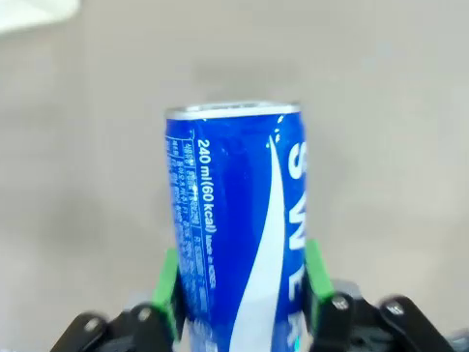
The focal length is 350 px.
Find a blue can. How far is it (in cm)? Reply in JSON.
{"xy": [237, 155], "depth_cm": 10.5}
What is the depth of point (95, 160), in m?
0.280
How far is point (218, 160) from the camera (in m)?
0.105
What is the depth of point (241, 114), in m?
0.105
